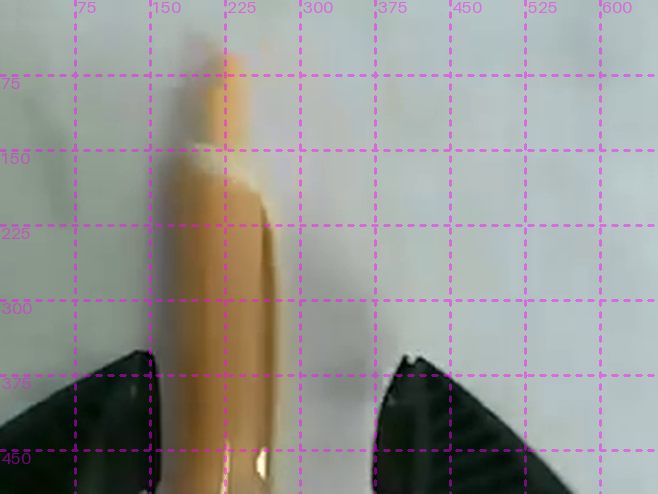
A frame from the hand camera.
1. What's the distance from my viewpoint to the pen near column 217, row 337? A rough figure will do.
134 mm
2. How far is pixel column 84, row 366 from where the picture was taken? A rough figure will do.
137 mm
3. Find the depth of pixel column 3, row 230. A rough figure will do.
133 mm
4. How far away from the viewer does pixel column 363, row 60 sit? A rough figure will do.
134 mm
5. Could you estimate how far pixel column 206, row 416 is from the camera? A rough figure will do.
136 mm
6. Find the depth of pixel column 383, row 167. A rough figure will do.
135 mm
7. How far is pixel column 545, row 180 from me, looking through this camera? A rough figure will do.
135 mm
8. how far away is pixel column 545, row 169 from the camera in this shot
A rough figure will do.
135 mm
